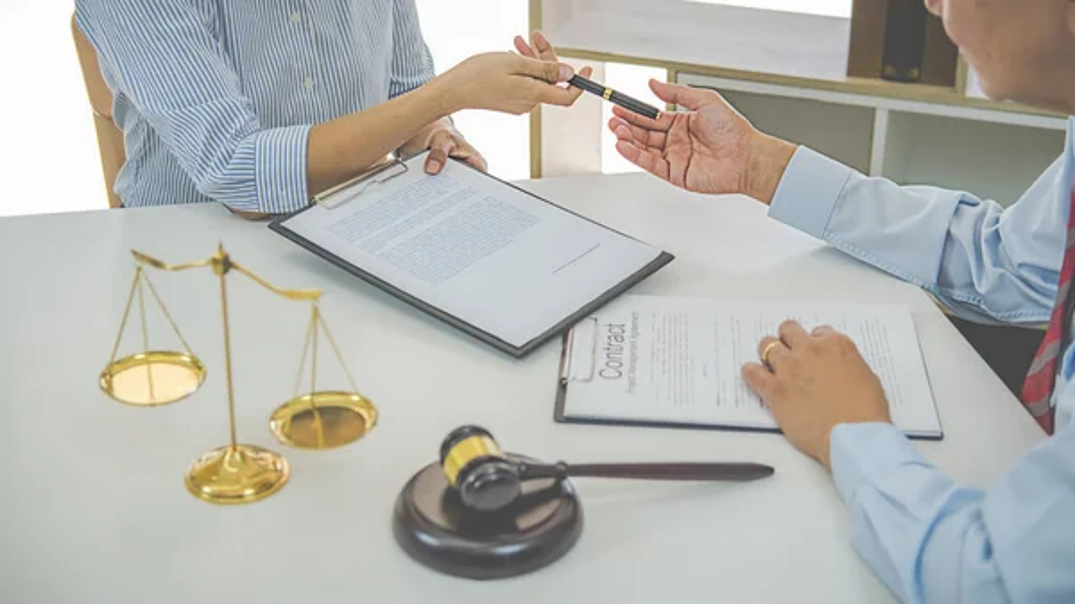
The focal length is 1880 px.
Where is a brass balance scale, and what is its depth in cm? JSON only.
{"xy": [190, 375], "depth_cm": 125.3}
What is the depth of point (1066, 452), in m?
1.118
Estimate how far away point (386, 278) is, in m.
1.458
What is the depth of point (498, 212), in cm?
154.6
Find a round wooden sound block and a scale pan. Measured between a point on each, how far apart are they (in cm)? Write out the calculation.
Round wooden sound block: at (486, 531), depth: about 116.4 cm
Scale pan: at (323, 420), depth: about 123.8 cm
Gap across the image: about 12.7 cm
Depth gap = 123.8 - 116.4 = 7.4 cm
Total distance = sqrt(gap across the image^2 + depth gap^2) = sqrt(12.7^2 + 7.4^2) = 14.7 cm
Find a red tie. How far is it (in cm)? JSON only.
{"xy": [1052, 341], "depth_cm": 137.9}
